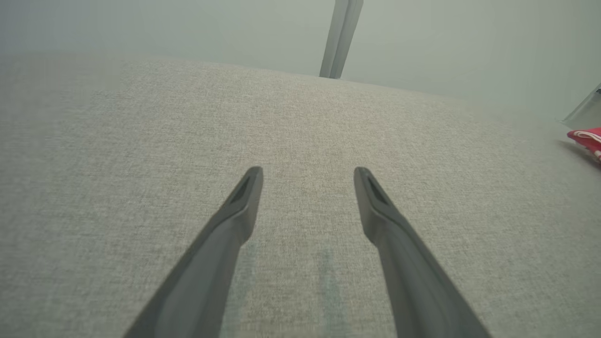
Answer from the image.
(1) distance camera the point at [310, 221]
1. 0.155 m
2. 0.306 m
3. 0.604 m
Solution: 1.
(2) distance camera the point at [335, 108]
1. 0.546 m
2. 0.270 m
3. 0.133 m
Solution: 2.
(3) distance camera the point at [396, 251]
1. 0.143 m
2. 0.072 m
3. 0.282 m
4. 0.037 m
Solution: 2.
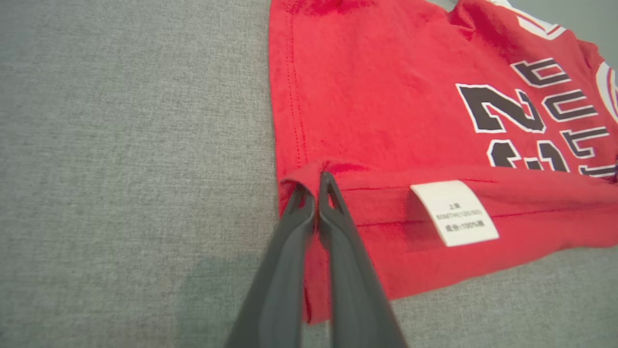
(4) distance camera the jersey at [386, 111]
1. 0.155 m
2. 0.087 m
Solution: 1.
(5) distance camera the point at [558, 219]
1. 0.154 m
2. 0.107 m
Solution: 1.
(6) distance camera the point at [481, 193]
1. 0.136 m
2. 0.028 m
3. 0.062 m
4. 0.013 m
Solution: 1.
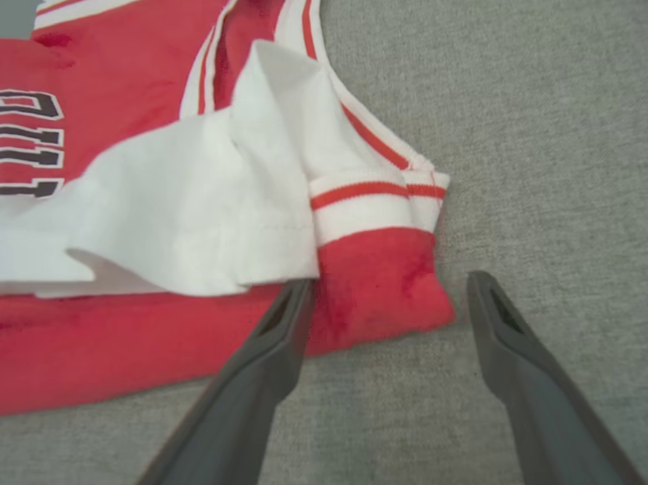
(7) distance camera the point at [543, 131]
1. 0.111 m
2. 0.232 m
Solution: 1.
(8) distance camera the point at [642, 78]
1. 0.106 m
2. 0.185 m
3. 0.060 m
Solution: 1.
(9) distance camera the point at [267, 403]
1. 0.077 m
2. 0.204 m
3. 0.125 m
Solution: 1.
